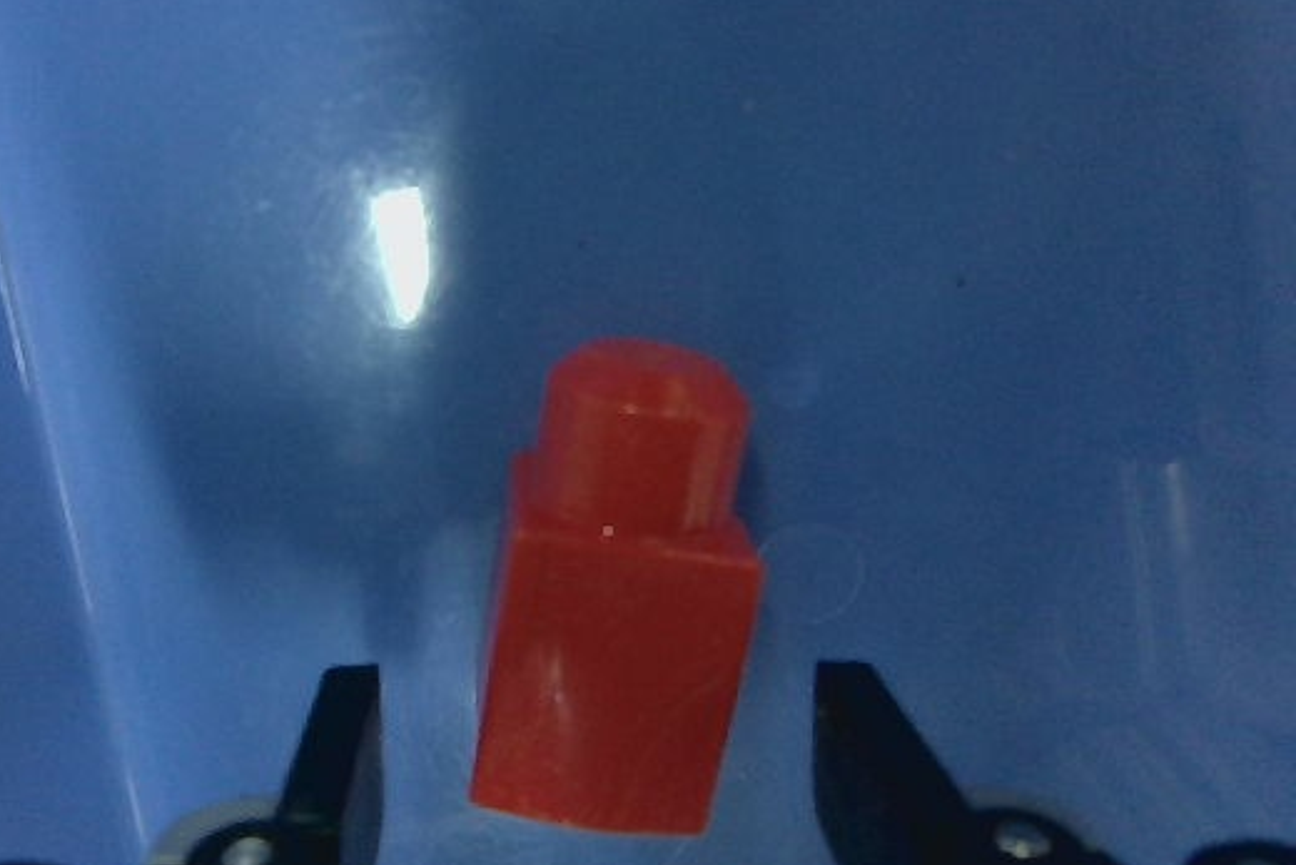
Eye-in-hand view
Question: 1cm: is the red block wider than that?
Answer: Yes

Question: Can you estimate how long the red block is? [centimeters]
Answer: 6.3cm

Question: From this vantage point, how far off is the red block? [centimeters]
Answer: 14.3cm

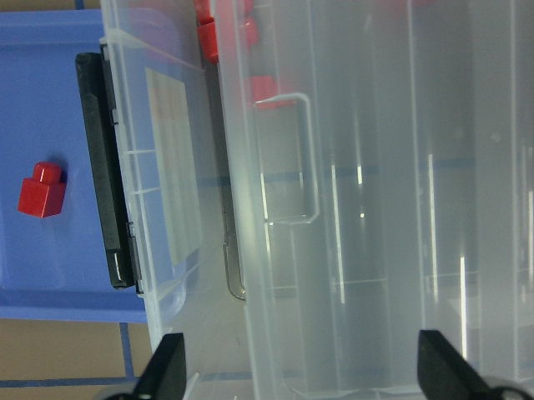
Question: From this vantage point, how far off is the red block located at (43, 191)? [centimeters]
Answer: 42.1cm

